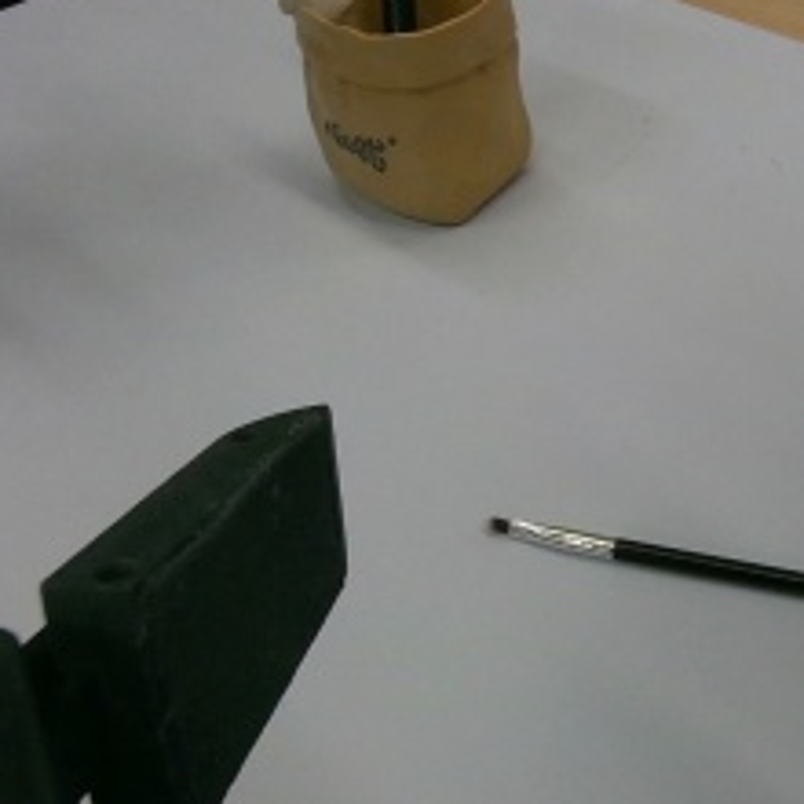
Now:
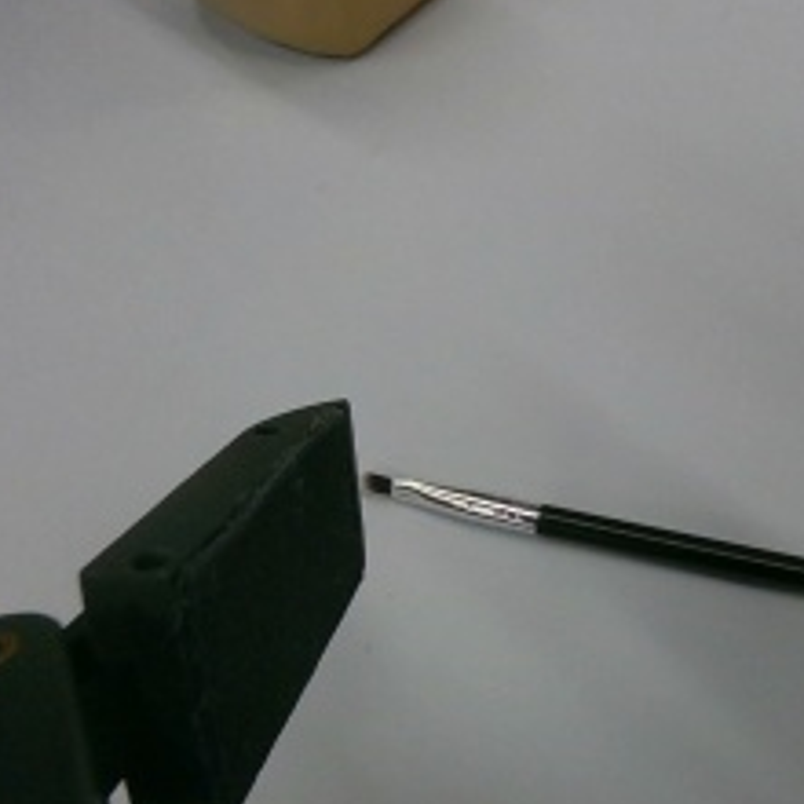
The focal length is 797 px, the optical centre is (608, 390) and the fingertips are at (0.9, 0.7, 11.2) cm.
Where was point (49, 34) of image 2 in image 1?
[229, 209]
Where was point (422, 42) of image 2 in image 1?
[509, 212]
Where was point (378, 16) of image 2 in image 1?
[478, 193]
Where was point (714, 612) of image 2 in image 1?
[752, 613]
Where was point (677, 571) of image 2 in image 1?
[729, 588]
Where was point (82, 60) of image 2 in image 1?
[256, 228]
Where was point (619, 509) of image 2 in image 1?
[677, 541]
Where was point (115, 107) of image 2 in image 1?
[283, 262]
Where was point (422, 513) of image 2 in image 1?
[527, 546]
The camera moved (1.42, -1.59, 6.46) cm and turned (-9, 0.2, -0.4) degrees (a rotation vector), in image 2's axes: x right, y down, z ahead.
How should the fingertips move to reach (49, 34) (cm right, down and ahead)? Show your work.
Same point in image 1: (229, 209)
Lens distortion: small
Without the rotation = (229, 209) rotated by (9, -0.2, 0.4) degrees = (208, 68)
Disparity in x = 208 - 49 = 159 px
Pixels from centre = 208 - 608 = -400 px
Depth = (focal length * move right - pixels from centre * move ahead) / disparity = (797 * 1.42 - (-400) * 6.46) / 159 = (1131.74 - (-2584)) / 159 = 3715.74 / 159 = 23.4 cm
Right of the camera ~ -16.6 cm
Down from the camera ~ -10.5 cm
From the fingertips = (right, down, depth) - fingertips = (-16.6, -10.5, 23.4) - (0.9, 0.7, 11.2) = (-17.5, -11.2, 12.2) cm
Would the fingertips close on that exact spot? no
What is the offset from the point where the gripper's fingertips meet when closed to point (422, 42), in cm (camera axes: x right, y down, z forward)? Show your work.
Same point in image 1: (509, 212)
Lens distortion: small
Without the rotation = (509, 212) rotated by (9, -0.2, 0.4) degrees = (503, 74)
Disparity in x = 503 - 422 = 81 px
Pixels from centre = 503 - 608 = -105 px
Depth = (focal length * move right - pixels from centre * move ahead) / disparity = (797 * 1.42 - (-105) * 6.46) / 81 = (1131.74 - (-678.3)) / 81 = 1810.04 / 81 = 22.3 cm
Right of the camera = (x - centre x) * depth / focal length = (422 - 608) * 22.3 / 797 = -5.2 cm
Down from the camera = (y - centre y) * depth / focal length = (42 - 390) * 22.3 / 797 = -9.7 cm
From the fingertips = (right, down, depth) - fingertips = (-5.2, -9.7, 22.3) - (0.9, 0.7, 11.2) = (-6.1, -10.4, 11.1) cm
Would the fingertips close on that exact spot? no
